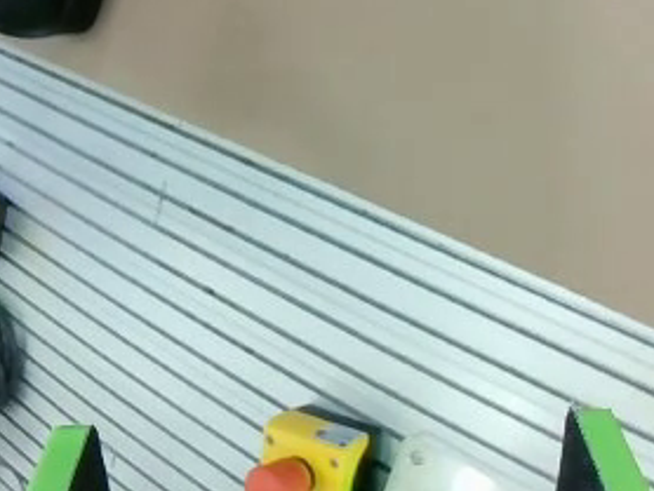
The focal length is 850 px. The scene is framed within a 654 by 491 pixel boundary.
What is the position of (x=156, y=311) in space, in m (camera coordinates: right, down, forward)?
(-0.156, 0.061, 0.775)

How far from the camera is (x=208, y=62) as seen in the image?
1.737ft

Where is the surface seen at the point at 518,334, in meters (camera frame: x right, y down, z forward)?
(0.132, 0.062, 0.581)

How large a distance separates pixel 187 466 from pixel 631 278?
19.96 inches

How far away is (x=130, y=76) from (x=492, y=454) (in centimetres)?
37.1

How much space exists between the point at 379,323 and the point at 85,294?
13.14 inches

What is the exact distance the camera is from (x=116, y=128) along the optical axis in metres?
0.772

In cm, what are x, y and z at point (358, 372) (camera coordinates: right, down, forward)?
(2.5, 9.8, 65.8)

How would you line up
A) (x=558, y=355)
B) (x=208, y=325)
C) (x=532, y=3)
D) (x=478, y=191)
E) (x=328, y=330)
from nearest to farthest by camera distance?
1. (x=532, y=3)
2. (x=478, y=191)
3. (x=558, y=355)
4. (x=328, y=330)
5. (x=208, y=325)

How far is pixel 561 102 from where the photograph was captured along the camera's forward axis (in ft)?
1.347

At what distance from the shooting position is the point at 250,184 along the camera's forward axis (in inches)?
27.26

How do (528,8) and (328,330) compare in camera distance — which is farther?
(328,330)

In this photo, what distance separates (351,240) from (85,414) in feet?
1.258

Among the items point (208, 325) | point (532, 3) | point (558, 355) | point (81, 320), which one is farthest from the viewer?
point (81, 320)

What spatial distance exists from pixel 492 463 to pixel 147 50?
38.0cm

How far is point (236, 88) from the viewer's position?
0.519 meters

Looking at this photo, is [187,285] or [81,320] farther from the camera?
[81,320]

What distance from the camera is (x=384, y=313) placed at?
2.095 feet

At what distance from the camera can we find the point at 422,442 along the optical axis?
632 millimetres

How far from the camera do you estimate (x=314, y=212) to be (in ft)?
2.174

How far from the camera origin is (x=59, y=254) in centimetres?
84.3

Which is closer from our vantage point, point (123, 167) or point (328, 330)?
point (328, 330)

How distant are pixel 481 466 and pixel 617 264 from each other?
0.254 m
